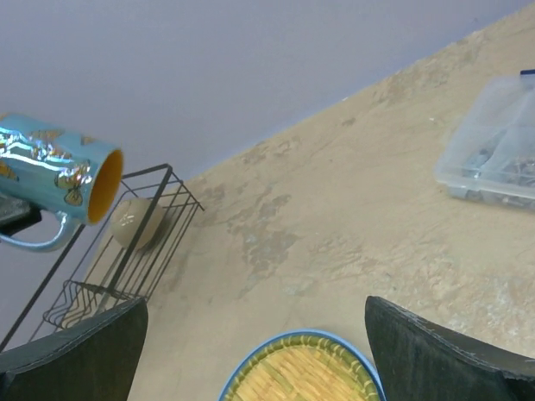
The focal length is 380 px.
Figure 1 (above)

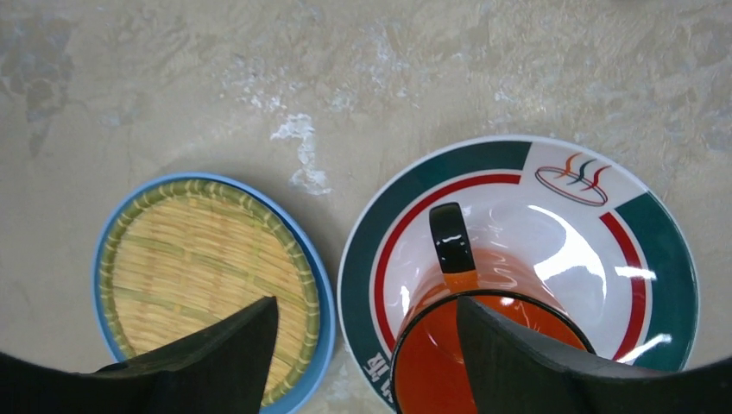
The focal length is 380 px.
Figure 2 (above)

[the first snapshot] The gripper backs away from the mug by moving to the right.
